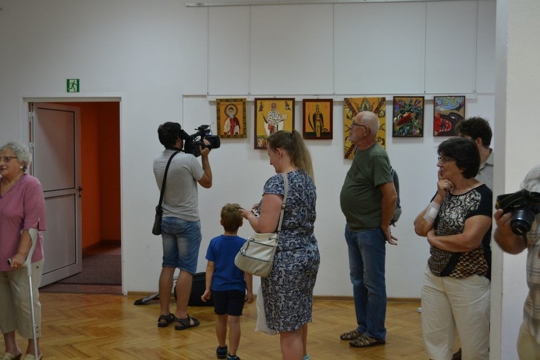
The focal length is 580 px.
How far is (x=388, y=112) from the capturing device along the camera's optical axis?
225 inches

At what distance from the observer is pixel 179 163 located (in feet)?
15.8

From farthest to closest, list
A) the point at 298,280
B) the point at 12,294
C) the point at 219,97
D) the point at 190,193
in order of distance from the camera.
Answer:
1. the point at 219,97
2. the point at 190,193
3. the point at 12,294
4. the point at 298,280

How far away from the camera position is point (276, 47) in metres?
5.77

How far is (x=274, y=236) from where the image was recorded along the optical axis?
10.1 feet

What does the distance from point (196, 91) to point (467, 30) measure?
2.73 m

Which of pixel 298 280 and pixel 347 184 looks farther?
pixel 347 184

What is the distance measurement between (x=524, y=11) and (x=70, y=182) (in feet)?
18.1

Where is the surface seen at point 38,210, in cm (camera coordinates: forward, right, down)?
(384, -153, 20)

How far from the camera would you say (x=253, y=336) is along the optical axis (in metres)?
4.60

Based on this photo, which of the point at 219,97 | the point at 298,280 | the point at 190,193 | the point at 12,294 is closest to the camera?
the point at 298,280

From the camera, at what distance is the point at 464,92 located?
222 inches

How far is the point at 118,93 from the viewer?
5.93 m

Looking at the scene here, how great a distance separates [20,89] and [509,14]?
5020mm

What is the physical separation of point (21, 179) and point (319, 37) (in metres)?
3.18

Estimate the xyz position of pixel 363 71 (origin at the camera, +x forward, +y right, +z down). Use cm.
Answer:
(571, 92, -106)

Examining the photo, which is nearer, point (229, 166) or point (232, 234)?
point (232, 234)

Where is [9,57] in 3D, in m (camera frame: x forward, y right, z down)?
(6.05, -2.71, -1.28)

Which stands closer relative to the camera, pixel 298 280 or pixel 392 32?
pixel 298 280

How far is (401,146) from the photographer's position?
5699 mm

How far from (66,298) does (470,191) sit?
14.4 ft

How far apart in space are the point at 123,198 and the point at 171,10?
6.47ft

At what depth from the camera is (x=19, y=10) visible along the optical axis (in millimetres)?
6004
